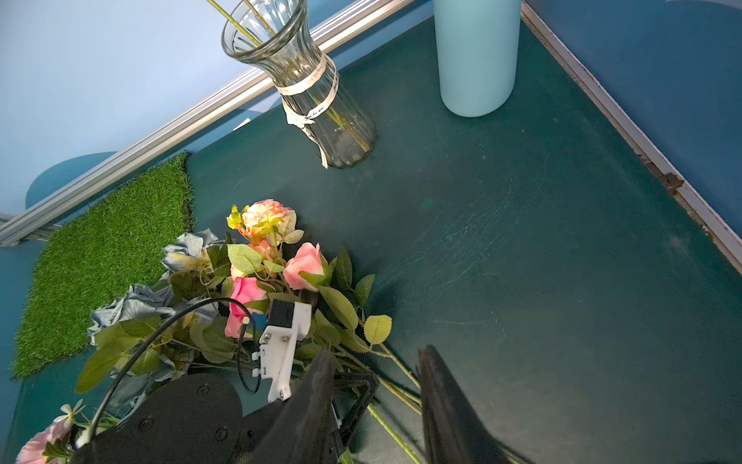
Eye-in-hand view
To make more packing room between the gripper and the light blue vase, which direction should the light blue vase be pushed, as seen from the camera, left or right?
right
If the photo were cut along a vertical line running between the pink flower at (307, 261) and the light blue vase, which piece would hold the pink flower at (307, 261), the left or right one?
left
